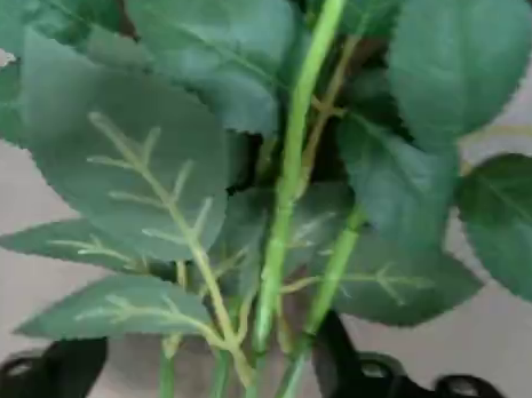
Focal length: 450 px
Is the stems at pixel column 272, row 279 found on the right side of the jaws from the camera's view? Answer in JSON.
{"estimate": true}

